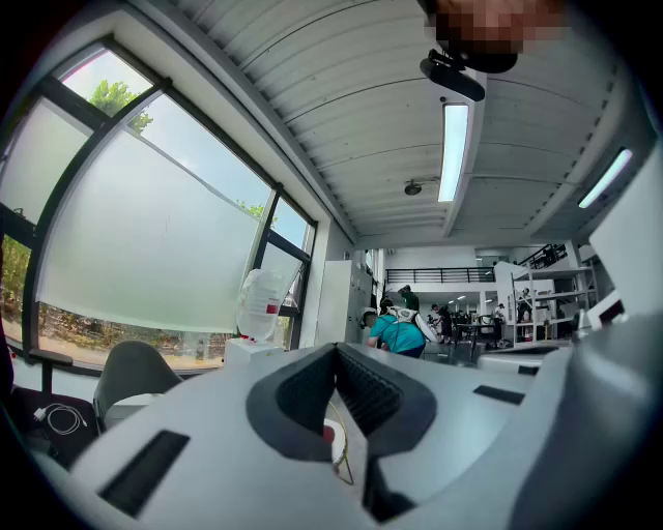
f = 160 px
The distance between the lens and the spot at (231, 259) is 1.34 metres.
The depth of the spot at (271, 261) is 1.82 metres.
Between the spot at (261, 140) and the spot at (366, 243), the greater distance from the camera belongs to the spot at (366, 243).
